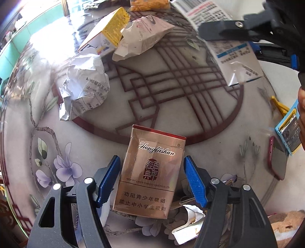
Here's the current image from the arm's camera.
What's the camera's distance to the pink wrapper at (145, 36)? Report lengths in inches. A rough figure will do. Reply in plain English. The estimated depth of the pink wrapper at (145, 36) from the camera is 5 inches.
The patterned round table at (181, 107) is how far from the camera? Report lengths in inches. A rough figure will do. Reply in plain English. Relative to the camera, the patterned round table at (181, 107) sits at a depth of 6 inches.
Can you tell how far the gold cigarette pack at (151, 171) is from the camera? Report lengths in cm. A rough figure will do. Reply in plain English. The gold cigarette pack at (151, 171) has a depth from the camera of 10 centimetres.
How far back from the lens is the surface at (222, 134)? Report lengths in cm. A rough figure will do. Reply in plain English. Looking through the camera, the surface at (222, 134) is about 15 centimetres away.
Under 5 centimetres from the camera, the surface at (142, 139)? no
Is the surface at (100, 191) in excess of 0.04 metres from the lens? yes
